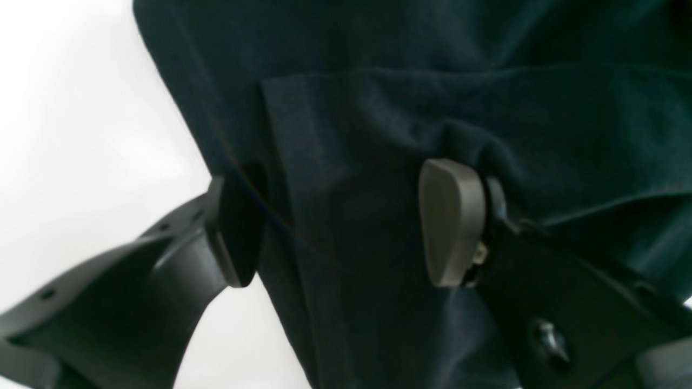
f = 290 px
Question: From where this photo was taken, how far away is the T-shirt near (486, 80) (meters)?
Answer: about 0.107 meters

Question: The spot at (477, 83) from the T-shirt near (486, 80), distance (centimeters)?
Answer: about 0.3 centimeters

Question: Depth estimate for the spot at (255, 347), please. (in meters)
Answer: about 0.142 meters

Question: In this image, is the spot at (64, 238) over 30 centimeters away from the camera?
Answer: no

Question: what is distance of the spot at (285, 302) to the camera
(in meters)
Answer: about 0.125 meters

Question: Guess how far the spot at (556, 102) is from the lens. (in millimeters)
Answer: about 107 millimeters

